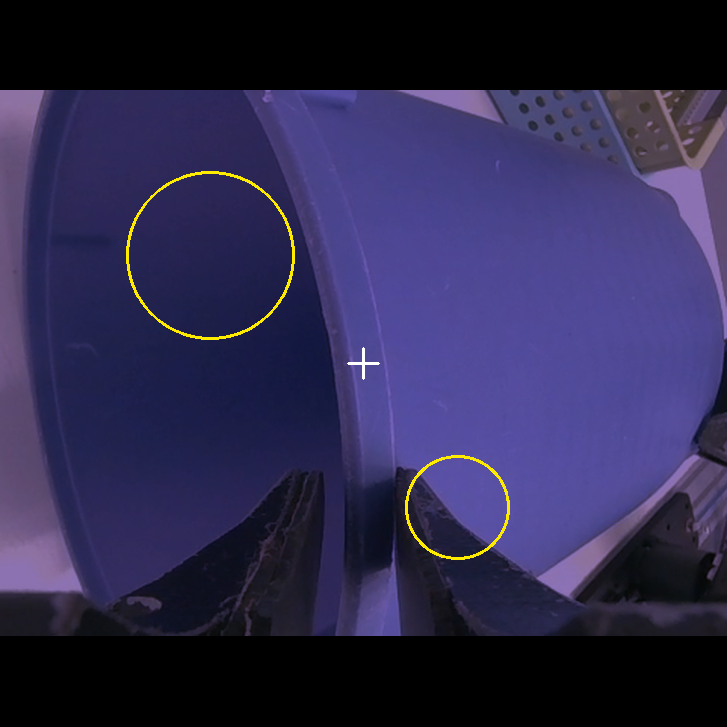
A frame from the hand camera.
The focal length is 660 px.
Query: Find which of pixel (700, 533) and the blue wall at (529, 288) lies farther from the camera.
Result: pixel (700, 533)
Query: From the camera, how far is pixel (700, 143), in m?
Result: approx. 0.461 m
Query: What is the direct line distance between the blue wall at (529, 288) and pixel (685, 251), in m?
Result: approx. 0.126 m
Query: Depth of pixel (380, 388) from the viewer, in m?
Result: approx. 0.129 m
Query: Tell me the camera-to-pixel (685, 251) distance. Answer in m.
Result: approx. 0.266 m
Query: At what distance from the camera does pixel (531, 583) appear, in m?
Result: approx. 0.081 m
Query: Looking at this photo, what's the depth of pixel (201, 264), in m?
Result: approx. 0.244 m
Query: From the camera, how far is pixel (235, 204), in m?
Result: approx. 0.231 m
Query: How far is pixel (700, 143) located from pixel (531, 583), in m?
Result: approx. 0.471 m
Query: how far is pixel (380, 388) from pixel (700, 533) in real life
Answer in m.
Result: approx. 0.689 m
